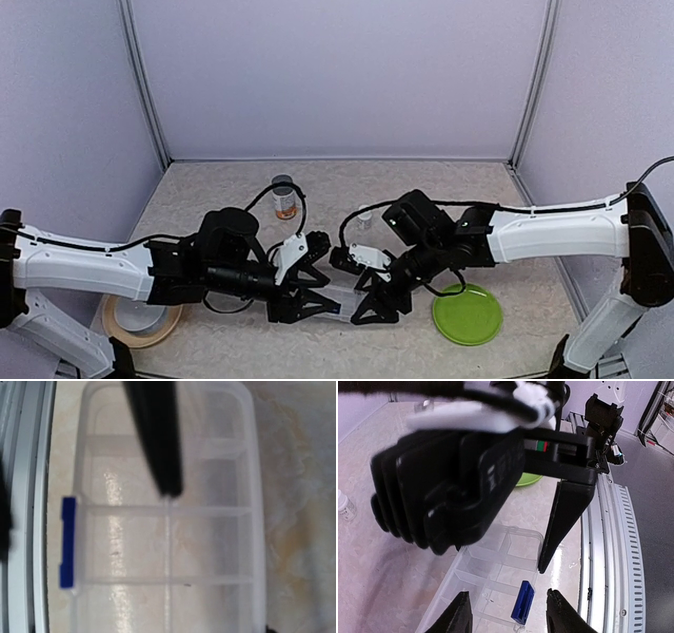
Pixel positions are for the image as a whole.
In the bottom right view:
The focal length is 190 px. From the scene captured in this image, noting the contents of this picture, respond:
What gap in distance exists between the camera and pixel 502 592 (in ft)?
0.745

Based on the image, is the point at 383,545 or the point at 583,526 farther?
the point at 583,526

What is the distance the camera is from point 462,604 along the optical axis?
0.079 m

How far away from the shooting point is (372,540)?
0.814 ft

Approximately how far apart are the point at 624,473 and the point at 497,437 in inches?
18.65

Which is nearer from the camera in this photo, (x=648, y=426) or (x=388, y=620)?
(x=388, y=620)

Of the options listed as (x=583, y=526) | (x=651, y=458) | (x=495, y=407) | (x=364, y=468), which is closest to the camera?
(x=495, y=407)

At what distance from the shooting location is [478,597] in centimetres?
22.3

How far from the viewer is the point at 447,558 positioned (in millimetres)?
250

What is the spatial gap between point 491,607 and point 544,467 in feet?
0.644

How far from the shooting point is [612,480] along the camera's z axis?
1.240ft

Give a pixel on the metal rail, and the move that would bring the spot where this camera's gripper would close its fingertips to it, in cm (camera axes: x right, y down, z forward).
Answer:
[611,538], offset (18.4, 0.5, 19.6)

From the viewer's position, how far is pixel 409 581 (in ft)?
0.728

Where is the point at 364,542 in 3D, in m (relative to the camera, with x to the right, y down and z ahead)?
(-0.237, 0.059, 0.244)

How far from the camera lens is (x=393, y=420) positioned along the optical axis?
1.545 feet

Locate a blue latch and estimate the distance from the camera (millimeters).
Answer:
[523,602], 103 millimeters

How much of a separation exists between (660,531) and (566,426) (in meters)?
0.393

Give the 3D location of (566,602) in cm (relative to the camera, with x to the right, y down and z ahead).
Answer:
(2.8, 4.4, 7.6)

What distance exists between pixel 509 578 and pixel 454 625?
0.605 feet
